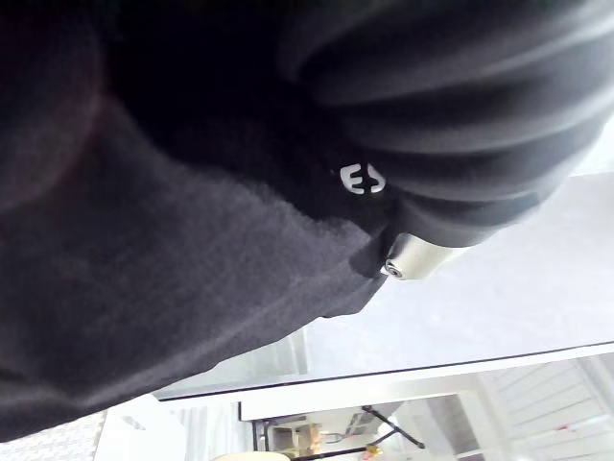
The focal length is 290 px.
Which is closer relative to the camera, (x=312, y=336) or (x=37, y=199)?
(x=37, y=199)

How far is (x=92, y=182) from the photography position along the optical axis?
64 millimetres

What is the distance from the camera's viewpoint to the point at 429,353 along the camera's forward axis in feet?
2.357

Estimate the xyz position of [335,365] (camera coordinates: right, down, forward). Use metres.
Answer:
(0.050, 0.300, 0.696)

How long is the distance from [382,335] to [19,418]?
73.8 centimetres

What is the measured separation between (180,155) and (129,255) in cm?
2.7

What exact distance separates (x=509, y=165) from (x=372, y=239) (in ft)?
0.148

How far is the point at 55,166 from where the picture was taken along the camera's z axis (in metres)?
0.060

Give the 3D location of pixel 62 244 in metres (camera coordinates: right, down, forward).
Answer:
(-0.057, 0.001, 0.066)

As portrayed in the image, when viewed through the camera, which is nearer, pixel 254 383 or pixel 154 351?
pixel 154 351

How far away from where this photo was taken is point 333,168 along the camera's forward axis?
0.085 meters

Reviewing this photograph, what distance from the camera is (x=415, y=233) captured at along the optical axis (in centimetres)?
8.9

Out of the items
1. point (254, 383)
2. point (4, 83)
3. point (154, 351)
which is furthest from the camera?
point (254, 383)

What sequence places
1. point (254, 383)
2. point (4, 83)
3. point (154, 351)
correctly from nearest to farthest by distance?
point (4, 83) < point (154, 351) < point (254, 383)

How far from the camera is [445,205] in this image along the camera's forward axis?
0.245ft

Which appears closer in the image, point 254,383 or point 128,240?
point 128,240

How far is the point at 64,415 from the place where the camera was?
73 mm

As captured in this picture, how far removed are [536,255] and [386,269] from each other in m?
0.952

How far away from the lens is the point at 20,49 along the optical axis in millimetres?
53

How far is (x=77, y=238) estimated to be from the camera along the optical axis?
0.067 metres

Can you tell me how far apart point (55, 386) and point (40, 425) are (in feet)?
0.042

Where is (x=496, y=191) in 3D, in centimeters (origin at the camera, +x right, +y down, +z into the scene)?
(4.0, -1.1, 6.4)
